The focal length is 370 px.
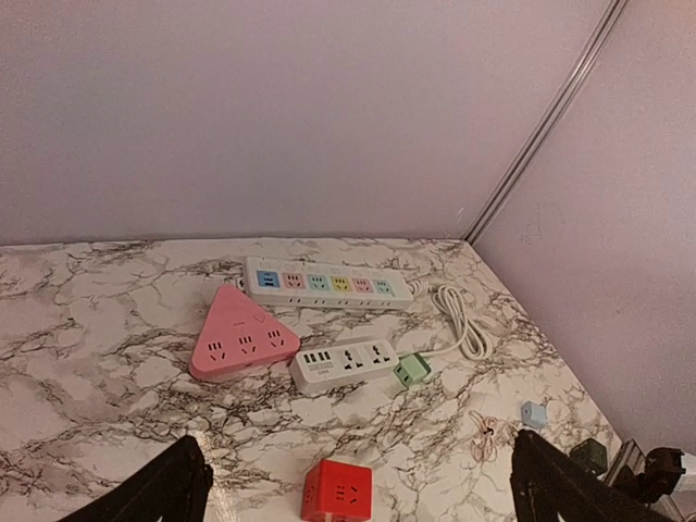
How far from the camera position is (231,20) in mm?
380

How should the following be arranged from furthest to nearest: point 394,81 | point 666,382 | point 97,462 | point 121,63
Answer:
point 666,382
point 394,81
point 121,63
point 97,462

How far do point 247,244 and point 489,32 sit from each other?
605 millimetres

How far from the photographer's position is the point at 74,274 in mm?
427

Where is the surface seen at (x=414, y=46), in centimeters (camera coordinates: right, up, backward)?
(10.0, 36.9, -53.0)

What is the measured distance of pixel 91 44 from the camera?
0.307 meters

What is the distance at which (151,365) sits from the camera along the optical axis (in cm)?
39.6

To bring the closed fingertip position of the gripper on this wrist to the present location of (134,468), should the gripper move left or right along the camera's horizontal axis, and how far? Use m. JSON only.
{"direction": "left", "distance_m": 0.233}

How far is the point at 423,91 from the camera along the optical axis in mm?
609

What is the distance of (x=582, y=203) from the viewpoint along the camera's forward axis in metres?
0.779

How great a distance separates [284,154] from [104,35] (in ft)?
1.109

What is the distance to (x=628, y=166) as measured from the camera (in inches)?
26.45

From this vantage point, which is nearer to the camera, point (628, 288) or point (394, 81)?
point (394, 81)

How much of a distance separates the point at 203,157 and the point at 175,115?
0.276ft

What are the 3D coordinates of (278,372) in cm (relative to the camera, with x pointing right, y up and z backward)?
(-10.2, -13.9, -47.3)

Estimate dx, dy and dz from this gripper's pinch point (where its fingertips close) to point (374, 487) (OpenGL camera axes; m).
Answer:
(0.023, -0.217, -0.306)

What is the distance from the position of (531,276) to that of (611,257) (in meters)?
0.233

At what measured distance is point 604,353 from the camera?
2.430 ft

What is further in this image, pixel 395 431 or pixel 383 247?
pixel 383 247

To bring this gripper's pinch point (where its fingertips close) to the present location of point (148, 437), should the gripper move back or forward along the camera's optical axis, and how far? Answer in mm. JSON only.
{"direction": "forward", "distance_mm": 239}

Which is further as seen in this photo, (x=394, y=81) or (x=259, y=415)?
(x=394, y=81)

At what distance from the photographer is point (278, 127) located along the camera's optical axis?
1.758ft

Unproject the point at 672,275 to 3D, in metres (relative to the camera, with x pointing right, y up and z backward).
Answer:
(0.702, -0.016, -0.603)

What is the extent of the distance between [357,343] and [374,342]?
1.21 inches

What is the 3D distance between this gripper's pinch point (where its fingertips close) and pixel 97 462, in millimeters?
362

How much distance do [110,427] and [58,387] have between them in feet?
0.270

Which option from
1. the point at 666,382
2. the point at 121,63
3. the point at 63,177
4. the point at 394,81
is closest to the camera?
the point at 121,63
